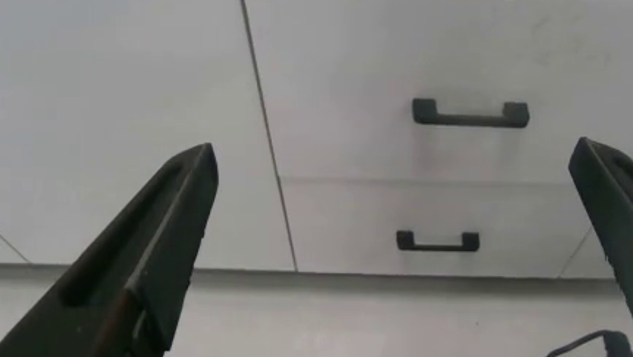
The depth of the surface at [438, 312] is 74.5 centimetres.
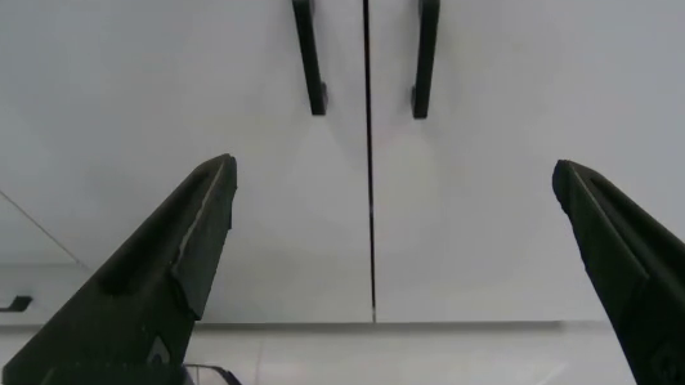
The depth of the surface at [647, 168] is 38.7 centimetres.
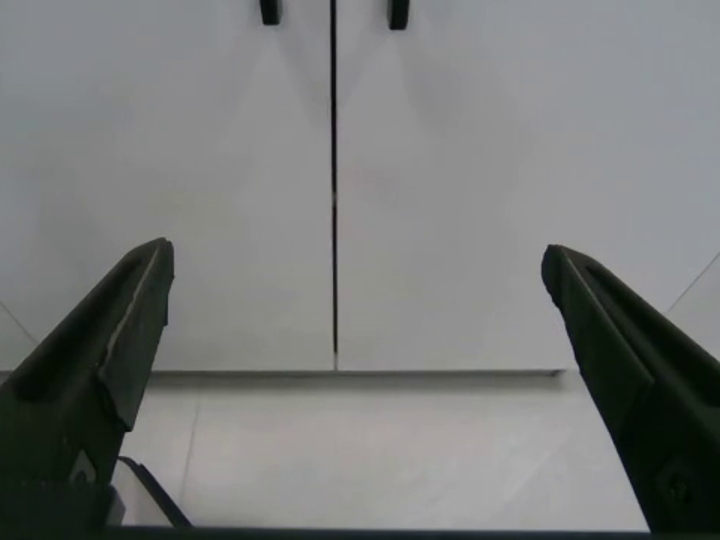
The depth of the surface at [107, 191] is 42.8 centimetres.
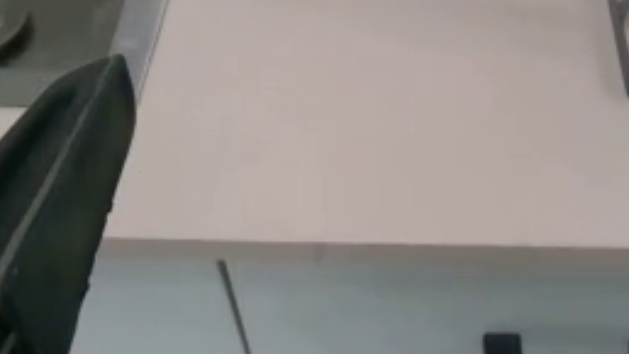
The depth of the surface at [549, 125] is 38.5 centimetres.
